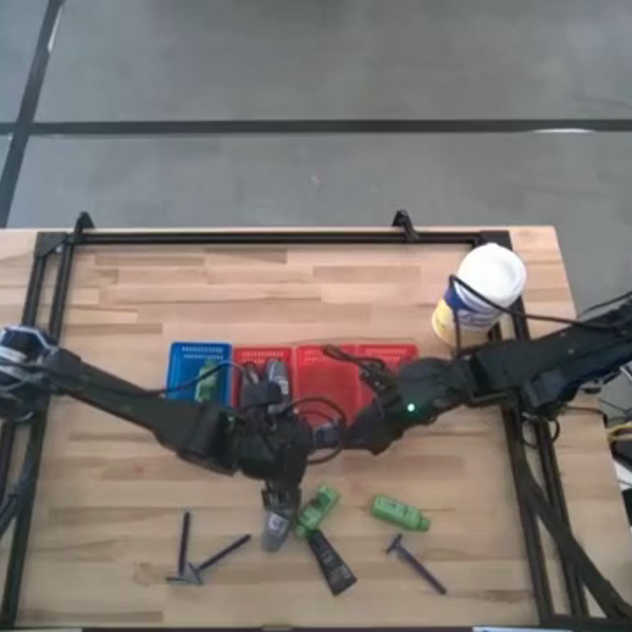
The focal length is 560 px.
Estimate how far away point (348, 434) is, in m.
0.806
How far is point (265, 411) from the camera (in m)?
0.828
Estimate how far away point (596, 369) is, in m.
0.820
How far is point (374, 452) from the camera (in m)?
0.737
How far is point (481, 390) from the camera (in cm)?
73.8
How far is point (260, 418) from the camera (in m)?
0.830
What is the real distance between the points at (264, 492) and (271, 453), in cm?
17.2
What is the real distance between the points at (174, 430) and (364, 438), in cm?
25.2
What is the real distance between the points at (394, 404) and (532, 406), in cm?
27.8
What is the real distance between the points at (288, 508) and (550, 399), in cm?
44.8
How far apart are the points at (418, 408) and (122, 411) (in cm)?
39.9
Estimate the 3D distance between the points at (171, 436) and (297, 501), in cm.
22.6
